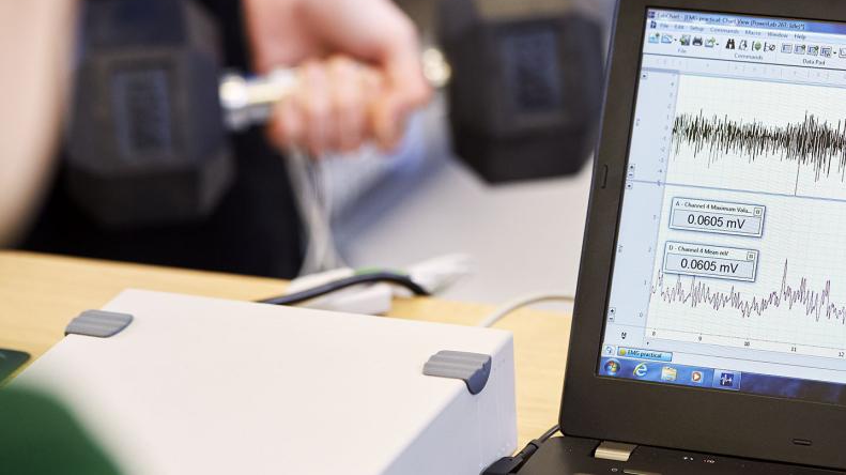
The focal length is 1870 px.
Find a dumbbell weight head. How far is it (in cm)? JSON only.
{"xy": [148, 110], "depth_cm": 103.6}
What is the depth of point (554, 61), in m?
1.070
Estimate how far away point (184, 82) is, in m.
1.039
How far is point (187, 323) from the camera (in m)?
0.776
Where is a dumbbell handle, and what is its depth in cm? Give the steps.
Position in the image: (283, 80)
Opposite edges: (220, 101), (448, 63)
Span in pixels = √((448 − 220)² + (101 − 63)²) = 231 px
Actual span ≈ 13.5 cm
Depth = focal length × actual span / span in pixels = 1870 × 13.5 / 231 = 109.3 cm
